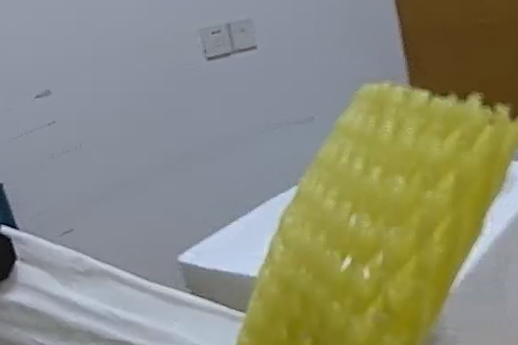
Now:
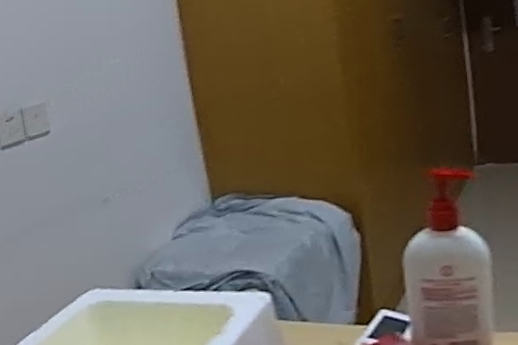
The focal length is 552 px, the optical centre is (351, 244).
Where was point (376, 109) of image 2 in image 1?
out of view
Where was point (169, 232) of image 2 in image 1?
hidden
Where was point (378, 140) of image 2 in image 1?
out of view
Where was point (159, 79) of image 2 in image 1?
[366, 3]
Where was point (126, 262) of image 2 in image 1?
hidden
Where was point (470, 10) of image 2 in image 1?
out of view
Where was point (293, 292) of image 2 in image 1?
hidden
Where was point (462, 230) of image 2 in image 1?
out of view
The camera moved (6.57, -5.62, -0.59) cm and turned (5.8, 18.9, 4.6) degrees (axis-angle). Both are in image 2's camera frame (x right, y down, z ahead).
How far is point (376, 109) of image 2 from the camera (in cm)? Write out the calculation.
In image 1: out of view, so can't triangulate
Estimated depth ≈ 199.6 cm
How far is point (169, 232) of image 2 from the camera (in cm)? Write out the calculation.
In image 1: hidden, so can't triangulate
Estimated depth ≈ 179.0 cm
